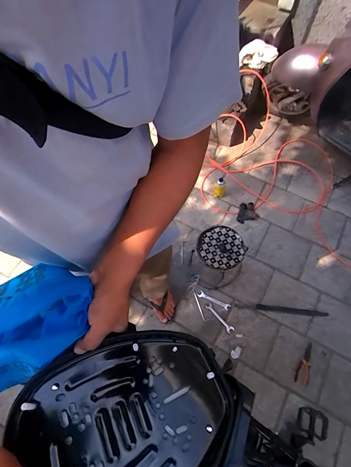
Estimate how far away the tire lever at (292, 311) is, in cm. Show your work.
Edge pixels: (255, 306), (328, 315)
Real size parallel to the image plane: about 36.1 cm
Size in pixels = sqrt((328 - 255)^2 + (315 - 306)^2) = 74 px
Focal length: about 250 px
Distance = focal length * real size / size in pixels = 250 * 36.1 / 74 = 122.0 cm
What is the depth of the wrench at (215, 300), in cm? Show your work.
Edge pixels: (196, 292), (229, 308)
Real size parallel to the image plane: about 18.7 cm
Size in pixels = sqrt((229 - 196)^2 + (308 - 292)^2) = 37 px
Distance = focal length * real size / size in pixels = 250 * 18.7 / 37 = 126.4 cm
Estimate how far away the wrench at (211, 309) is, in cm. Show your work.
Edge pixels: (207, 304), (232, 332)
Real size parallel to the image plane: about 18.5 cm
Size in pixels = sqrt((232 - 207)^2 + (332 - 304)^2) = 38 px
Distance = focal length * real size / size in pixels = 250 * 18.5 / 38 = 121.7 cm
